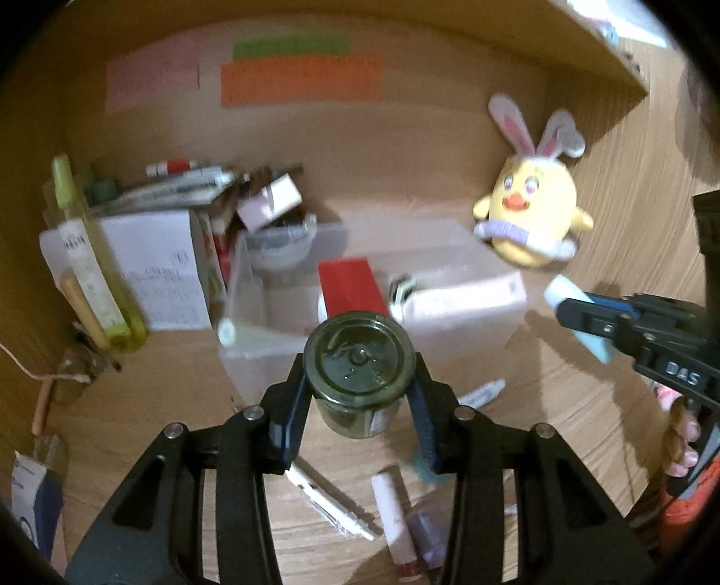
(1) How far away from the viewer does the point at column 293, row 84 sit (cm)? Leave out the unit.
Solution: 26.8
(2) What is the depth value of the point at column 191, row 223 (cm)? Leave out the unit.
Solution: 20.0
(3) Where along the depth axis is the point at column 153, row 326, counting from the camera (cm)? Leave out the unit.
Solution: 25.5
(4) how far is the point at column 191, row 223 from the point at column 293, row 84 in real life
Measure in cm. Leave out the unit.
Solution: 22.1
